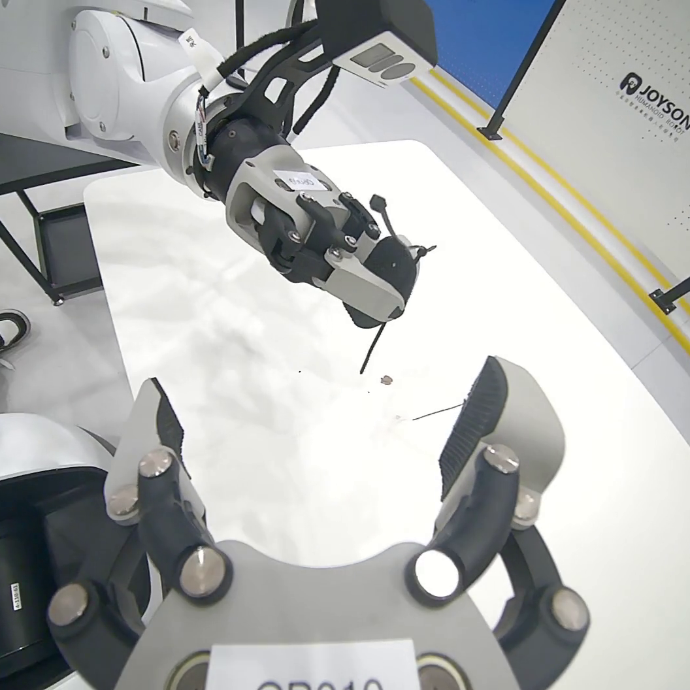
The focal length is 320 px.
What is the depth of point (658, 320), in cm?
124.5
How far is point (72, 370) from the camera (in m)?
0.846
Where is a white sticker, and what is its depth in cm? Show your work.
Location: (385, 664)
Opposite edges: (210, 664), (416, 664)
Size in pixels = 416 - 210 = 206 px
True size ≈ 3.2 cm
Distance = focal length × true size / size in pixels = 320 × 3.2 / 206 = 5.0 cm
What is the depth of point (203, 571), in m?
0.057
